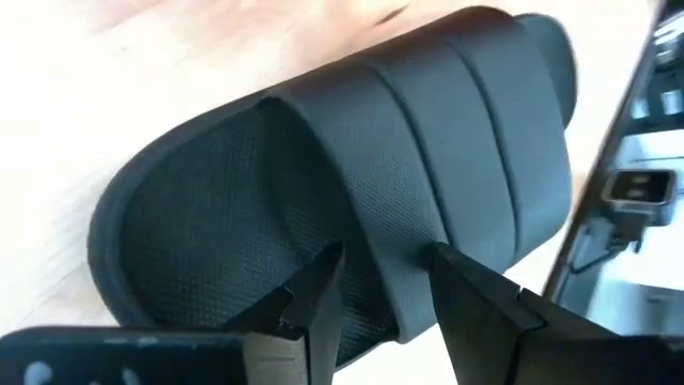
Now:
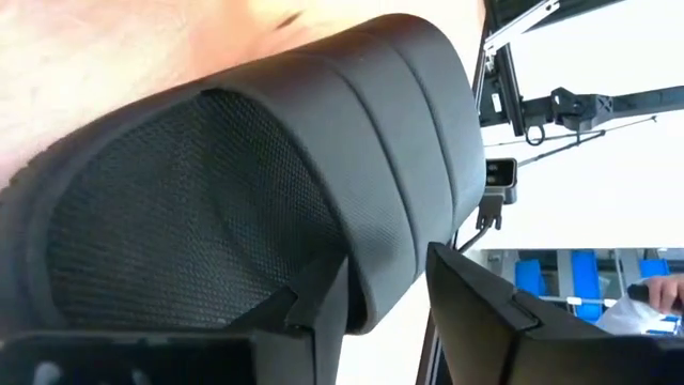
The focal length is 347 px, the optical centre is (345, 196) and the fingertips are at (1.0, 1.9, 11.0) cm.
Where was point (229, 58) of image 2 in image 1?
[329, 52]
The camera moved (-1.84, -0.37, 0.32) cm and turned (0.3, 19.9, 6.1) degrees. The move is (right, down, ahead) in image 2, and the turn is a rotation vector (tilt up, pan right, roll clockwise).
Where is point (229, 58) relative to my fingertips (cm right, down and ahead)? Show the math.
Match in image 1: (329, 52)
Lens distortion: small
Without the rotation = (329, 52) rotated by (-0.3, -19.9, -6.1) degrees = (184, 51)
Parallax in x = 184 - 229 = -45 px
Pixels from centre = 184 - 345 = -161 px
Depth = (focal length * move right - pixels from centre * move ahead) / parallax = (347 * (-1.84) - (-161) * 0.32) / (-45) = (-638.48 - (-51.52)) / (-45) = -586.96 / (-45) = 13.0 cm
Right of the camera = (x - centre x) * depth / focal length = (229 - 345) * 13.0 / 347 = -4.3 cm
Down from the camera = (y - centre y) * depth / focal length = (58 - 196) * 13.0 / 347 = -5.2 cm
From the fingertips = (right, down, depth) - fingertips = (-4.3, -5.2, 13.0) - (1.0, 1.9, 11.0) = (-5.3, -7.1, 2.0) cm
If I closed now, would that point be between the fingertips? no
